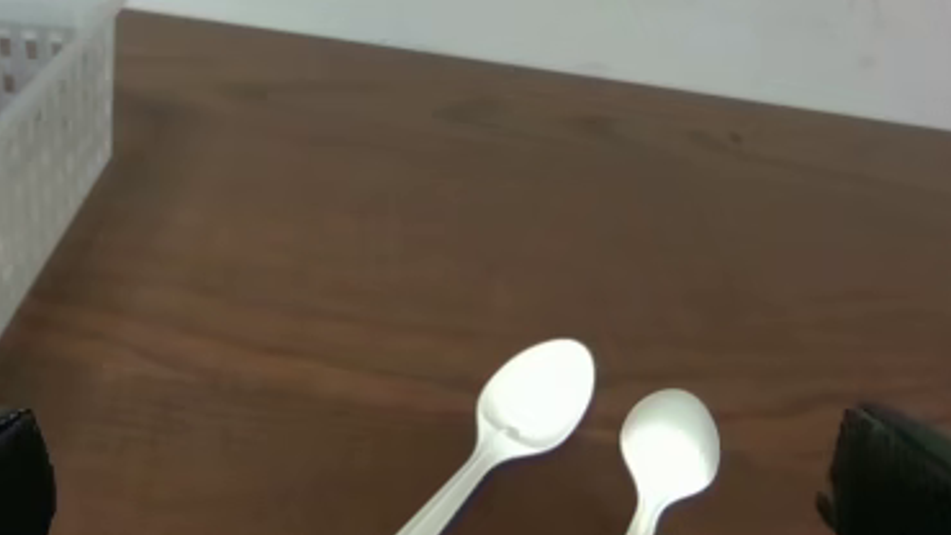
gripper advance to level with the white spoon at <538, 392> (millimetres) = 186
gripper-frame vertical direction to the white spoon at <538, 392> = down
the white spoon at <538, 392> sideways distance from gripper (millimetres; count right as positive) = 43
